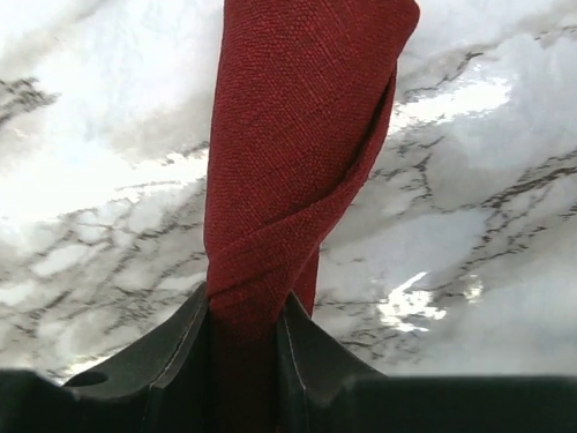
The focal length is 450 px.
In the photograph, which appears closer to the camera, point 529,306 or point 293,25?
point 293,25

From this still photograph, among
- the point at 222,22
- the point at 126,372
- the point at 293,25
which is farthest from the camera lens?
the point at 222,22

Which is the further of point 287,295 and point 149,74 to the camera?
point 149,74

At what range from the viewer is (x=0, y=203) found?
168 millimetres

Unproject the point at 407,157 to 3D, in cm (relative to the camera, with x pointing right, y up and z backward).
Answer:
(4.2, 2.1, -16.3)

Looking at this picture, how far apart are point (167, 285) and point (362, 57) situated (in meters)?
0.107

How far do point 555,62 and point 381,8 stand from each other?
7.9 cm

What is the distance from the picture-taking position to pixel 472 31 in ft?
0.518

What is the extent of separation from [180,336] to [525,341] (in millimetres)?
134

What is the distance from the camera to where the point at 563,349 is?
16.9 centimetres

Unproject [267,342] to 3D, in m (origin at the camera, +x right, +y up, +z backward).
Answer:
(-0.006, -0.033, -0.117)

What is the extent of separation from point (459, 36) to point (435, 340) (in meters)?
0.108

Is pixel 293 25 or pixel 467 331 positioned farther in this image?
pixel 467 331

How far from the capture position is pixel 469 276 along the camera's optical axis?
167mm

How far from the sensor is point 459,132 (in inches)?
6.36

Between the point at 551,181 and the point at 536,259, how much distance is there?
1.09 inches

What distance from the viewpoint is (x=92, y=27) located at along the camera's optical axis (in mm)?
160

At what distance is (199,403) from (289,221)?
50 mm

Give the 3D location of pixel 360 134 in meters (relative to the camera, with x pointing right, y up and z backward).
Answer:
(0.019, 0.022, -0.123)

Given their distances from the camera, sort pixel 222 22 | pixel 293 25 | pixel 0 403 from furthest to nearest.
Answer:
pixel 222 22 → pixel 293 25 → pixel 0 403

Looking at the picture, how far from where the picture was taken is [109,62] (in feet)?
0.530

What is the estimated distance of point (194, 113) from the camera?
0.163m

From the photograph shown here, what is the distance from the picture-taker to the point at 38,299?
172mm
